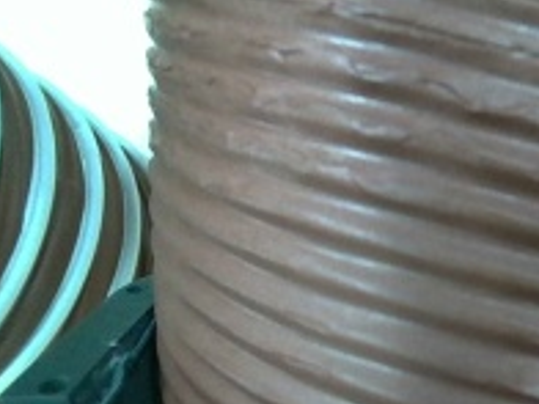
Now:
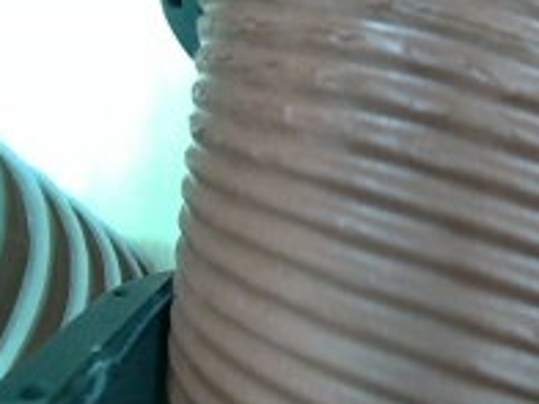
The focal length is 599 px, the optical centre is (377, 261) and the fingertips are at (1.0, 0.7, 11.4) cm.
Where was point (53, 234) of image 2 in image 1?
[106, 178]
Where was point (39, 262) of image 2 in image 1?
[95, 206]
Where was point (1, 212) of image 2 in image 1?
[56, 158]
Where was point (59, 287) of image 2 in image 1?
[112, 229]
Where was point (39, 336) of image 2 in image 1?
[98, 277]
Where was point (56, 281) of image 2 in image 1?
[109, 224]
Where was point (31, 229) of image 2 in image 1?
[86, 174]
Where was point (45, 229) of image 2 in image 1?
[99, 173]
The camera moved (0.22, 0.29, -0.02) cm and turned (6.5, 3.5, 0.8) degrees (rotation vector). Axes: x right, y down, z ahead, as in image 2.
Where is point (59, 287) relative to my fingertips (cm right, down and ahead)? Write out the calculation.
Same point in image 1: (112, 229)
Lens distortion: small
With the camera's turn undone = (112, 229) rotated by (-6.5, -3.5, -0.8) degrees = (67, 301)
Shift in y = 301 − 287 = 14 px
Pixels from centre = 301 − 261 = 40 px
Depth = (focal length × move down − pixels from centre × move ahead) ÷ shift = (599 × 0.29 − 40 × (-0.02)) ÷ 14 = (173.71 − (-0.8)) ÷ 14 = 174.51 ÷ 14 = 12.5 cm
Right of the camera = (x − centre x) × depth ÷ focal length = (59 − 377) × 12.5 ÷ 599 = -6.6 cm
Down from the camera = (y − centre y) × depth ÷ focal length = (287 − 261) × 12.5 ÷ 599 = 0.5 cm
From the fingertips = (right, down, depth) − fingertips = (-6.6, 0.5, 12.5) − (1.0, 0.7, 11.4) = (-7.6, -0.2, 1.1) cm
Between the fingers? no
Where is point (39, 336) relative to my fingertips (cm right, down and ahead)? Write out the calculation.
Same point in image 1: (98, 277)
Lens distortion: small
With the camera's turn undone = (98, 277) rotated by (-6.5, -3.5, -0.8) degrees = (50, 351)
Shift in y = 351 − 336 = 15 px
Pixels from centre = 351 − 261 = 90 px
Depth = (focal length × move down − pixels from centre × move ahead) ÷ shift = (599 × 0.29 − 90 × (-0.02)) ÷ 15 = (173.71 − (-1.8)) ÷ 15 = 175.51 ÷ 15 = 11.7 cm
Right of the camera = (x − centre x) × depth ÷ focal length = (39 − 377) × 11.7 ÷ 599 = -6.6 cm
Down from the camera = (y − centre y) × depth ÷ focal length = (336 − 261) × 11.7 ÷ 599 = 1.5 cm
From the fingertips = (right, down, depth) − fingertips = (-6.6, 1.5, 11.7) − (1.0, 0.7, 11.4) = (-7.6, 0.8, 0.3) cm
Between the fingers? no
